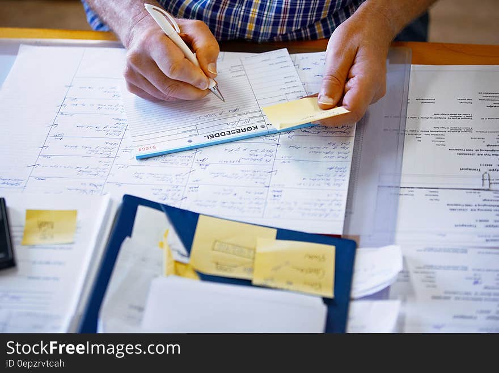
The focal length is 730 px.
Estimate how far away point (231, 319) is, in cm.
60.3
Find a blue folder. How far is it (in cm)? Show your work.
Position in the image: (186, 236)
Endpoints: (104, 252), (351, 272)
Size in pixels = sqrt((351 - 104)^2 + (272 - 252)^2) = 248 px
True size: about 22.0 cm
Distance = focal length * true size / size in pixels = 730 * 22.0 / 248 = 64.8 cm
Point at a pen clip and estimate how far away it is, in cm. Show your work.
Position in the image: (165, 15)
Endpoints: (144, 4), (180, 28)
Size in pixels = sqrt((180 - 144)^2 + (28 - 4)^2) = 43 px
True size: about 4.5 cm
Distance = focal length * true size / size in pixels = 730 * 4.5 / 43 = 76.4 cm
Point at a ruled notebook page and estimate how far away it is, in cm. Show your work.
Position in the image: (214, 112)
Endpoints: (132, 141), (297, 74)
Size in pixels = sqrt((297 - 132)^2 + (141 - 74)^2) = 178 px
True size: about 18.8 cm
Distance = focal length * true size / size in pixels = 730 * 18.8 / 178 = 77.1 cm
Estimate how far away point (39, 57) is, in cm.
84.1
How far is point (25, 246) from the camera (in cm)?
65.6
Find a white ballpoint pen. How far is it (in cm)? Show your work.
Position in the image: (178, 40)
Endpoints: (149, 4), (224, 101)
Size in pixels = sqrt((224 - 149)^2 + (101 - 4)^2) = 123 px
True size: about 12.5 cm
Distance = focal length * true size / size in pixels = 730 * 12.5 / 123 = 74.2 cm
